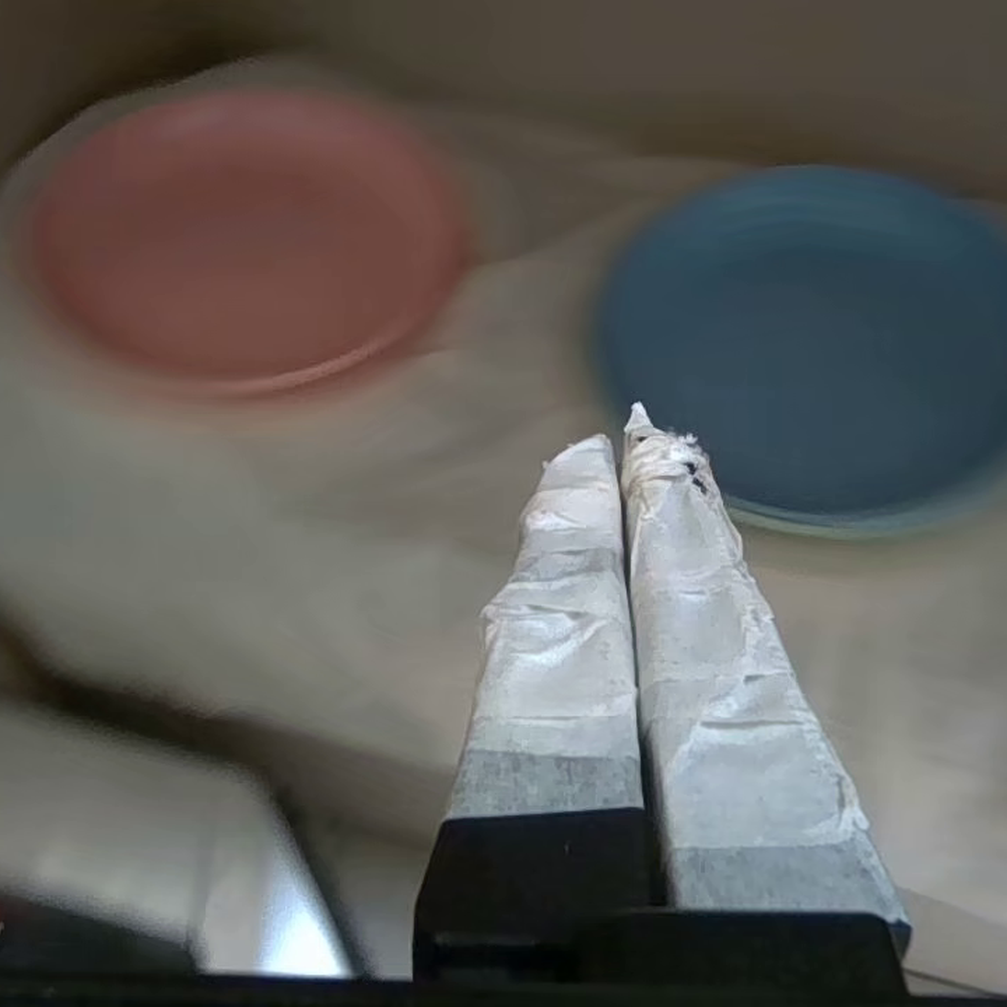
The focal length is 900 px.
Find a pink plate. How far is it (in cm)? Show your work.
Pixel: (246, 231)
Edges: (27, 250), (471, 235)
Size in the image = sqrt((471 - 27)^2 + (250 - 235)^2) = 444 px
Real size: about 19.3 cm
Depth = focal length * real size / size in the image = 900 * 19.3 / 444 = 39.1 cm
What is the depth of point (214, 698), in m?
0.491
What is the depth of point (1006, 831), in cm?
35.5
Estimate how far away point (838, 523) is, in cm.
31.1
